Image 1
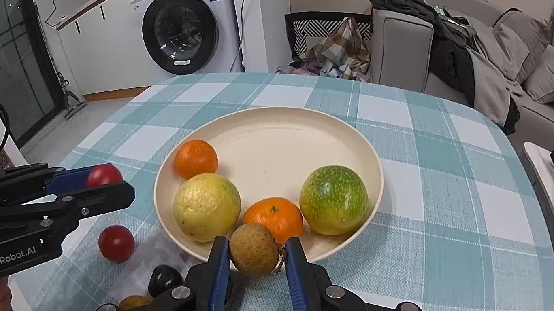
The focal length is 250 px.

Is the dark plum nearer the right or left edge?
left

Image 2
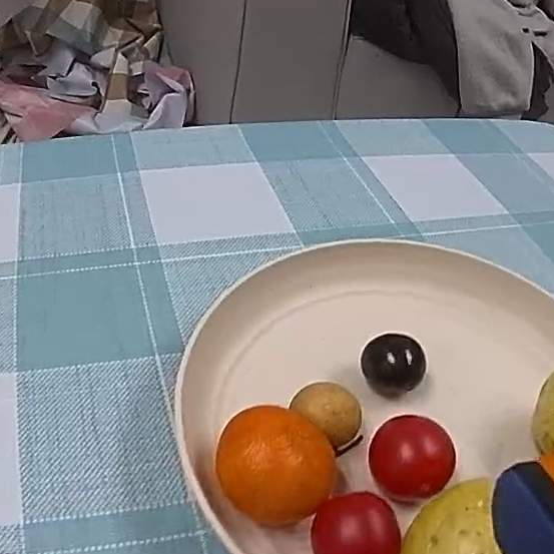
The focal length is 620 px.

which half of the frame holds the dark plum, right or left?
right

